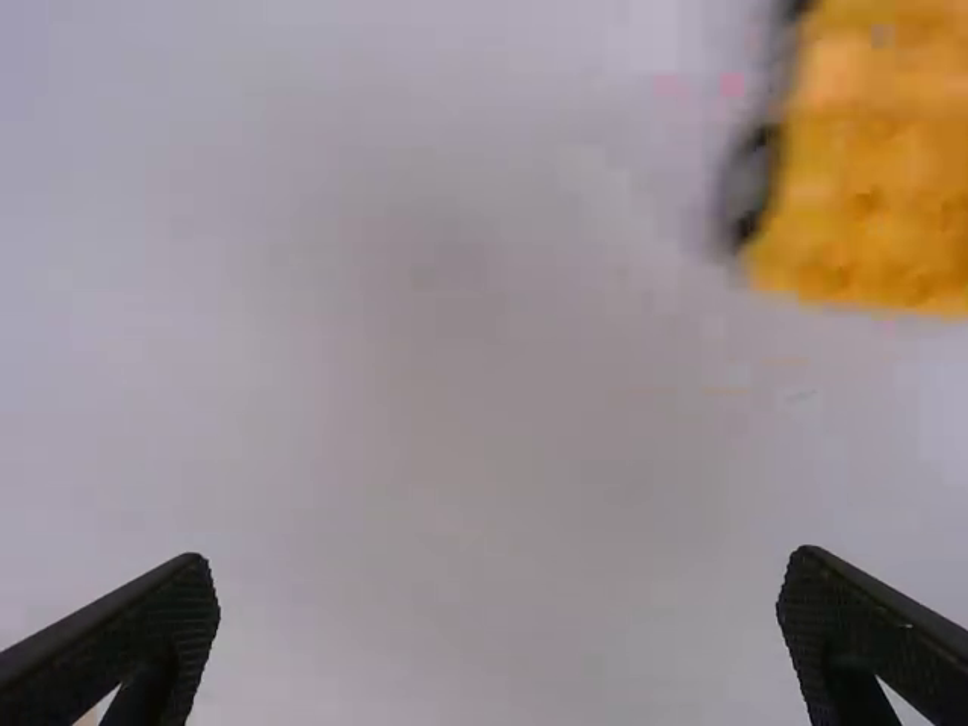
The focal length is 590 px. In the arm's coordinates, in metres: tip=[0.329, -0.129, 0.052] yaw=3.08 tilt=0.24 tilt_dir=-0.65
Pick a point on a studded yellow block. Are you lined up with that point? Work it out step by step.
Studded yellow block: pixel (865, 223)
Where the gripper would land: (555, 401)
Error right in the image ≈ 0.065 m
Error up in the image ≈ 0.053 m
Image right, in the arm's axes = (cos(yaw), sin(yaw)) = (cos(3.08), sin(3.08)) = (-0.998, 0.062)
Image up, in the arm's axes = (-sin(yaw), cos(yaw)) = (-0.062, -0.998)
Move = error right × image right + error up × image up = 0.065 × (-0.998, 0.062) + 0.053 × (-0.062, -0.998) = (-0.068, -0.049) m
New position = tip + move = (0.329, -0.129) + (-0.068, -0.049) = (0.261, -0.178) m
Distance to move = √((-0.068)² + (-0.049)²) = 0.084 m
Lined up (within 0.02 m)? 0.084 ≥ 0.02, so no
